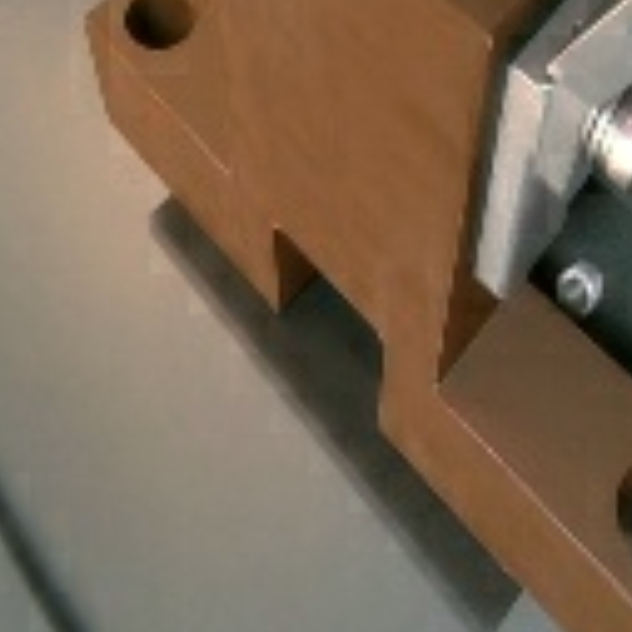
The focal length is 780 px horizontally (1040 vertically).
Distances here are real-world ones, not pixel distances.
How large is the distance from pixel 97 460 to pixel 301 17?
0.654ft

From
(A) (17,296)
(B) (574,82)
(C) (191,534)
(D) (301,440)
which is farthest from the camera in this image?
(A) (17,296)

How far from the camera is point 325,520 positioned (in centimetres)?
24.0

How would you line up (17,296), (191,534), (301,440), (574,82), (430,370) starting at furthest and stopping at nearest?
1. (17,296)
2. (191,534)
3. (301,440)
4. (430,370)
5. (574,82)

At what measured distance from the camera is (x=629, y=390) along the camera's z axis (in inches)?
6.14

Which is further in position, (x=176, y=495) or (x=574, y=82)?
(x=176, y=495)

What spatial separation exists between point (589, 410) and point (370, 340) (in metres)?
0.06

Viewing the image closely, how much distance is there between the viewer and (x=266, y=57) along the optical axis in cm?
14.2

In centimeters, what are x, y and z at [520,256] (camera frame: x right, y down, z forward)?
(3.4, -0.7, 12.7)

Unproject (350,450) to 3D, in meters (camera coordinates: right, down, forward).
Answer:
(0.009, 0.024, 0.189)

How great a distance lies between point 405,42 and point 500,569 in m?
0.10

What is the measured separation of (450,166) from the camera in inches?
4.62

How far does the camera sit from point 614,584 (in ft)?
0.46

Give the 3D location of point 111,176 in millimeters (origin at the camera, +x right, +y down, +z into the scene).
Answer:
(-72, -37, 274)

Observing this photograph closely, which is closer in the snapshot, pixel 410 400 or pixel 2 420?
pixel 410 400

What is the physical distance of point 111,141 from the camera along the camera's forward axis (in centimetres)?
27.2

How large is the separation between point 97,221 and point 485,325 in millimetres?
167

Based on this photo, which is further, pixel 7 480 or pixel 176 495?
pixel 7 480

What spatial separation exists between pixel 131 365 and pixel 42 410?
54 millimetres

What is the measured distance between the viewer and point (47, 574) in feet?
1.04

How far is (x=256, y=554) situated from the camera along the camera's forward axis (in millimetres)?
257

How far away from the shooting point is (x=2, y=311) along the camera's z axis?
31.5 cm

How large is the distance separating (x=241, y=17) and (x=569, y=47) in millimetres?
65
